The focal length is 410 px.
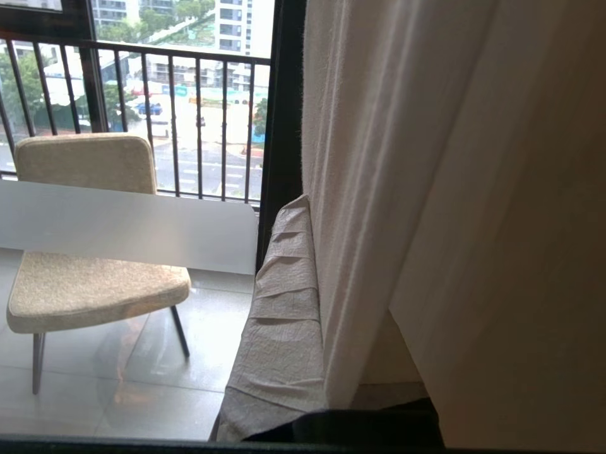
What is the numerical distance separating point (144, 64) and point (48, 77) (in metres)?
0.480

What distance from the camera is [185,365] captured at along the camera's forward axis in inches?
61.27

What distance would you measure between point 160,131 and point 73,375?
108.6 centimetres

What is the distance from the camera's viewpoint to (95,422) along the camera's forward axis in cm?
133.7

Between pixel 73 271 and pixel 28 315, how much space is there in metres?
0.205

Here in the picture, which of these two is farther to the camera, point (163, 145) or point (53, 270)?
point (163, 145)

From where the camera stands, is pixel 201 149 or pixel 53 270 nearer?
pixel 53 270

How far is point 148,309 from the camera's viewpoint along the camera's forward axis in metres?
1.328

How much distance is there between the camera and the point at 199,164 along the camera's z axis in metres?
1.916

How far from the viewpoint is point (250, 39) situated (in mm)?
1677

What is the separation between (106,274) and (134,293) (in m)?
0.145

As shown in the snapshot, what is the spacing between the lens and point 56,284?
50.87 inches

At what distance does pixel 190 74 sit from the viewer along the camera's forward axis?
1.698 meters

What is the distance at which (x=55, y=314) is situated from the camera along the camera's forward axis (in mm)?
1216

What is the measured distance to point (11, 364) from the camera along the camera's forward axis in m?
1.469

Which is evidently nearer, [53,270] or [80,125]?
[53,270]

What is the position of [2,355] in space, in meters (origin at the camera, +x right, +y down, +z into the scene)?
(-1.163, 0.501, 1.492)

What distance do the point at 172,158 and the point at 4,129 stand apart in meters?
0.866

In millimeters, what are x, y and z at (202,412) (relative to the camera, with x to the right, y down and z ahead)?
(-354, 662, 1417)

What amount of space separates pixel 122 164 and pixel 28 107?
2.425 feet

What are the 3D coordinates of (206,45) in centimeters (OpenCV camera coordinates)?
(-40.1, -76.0, 168.3)
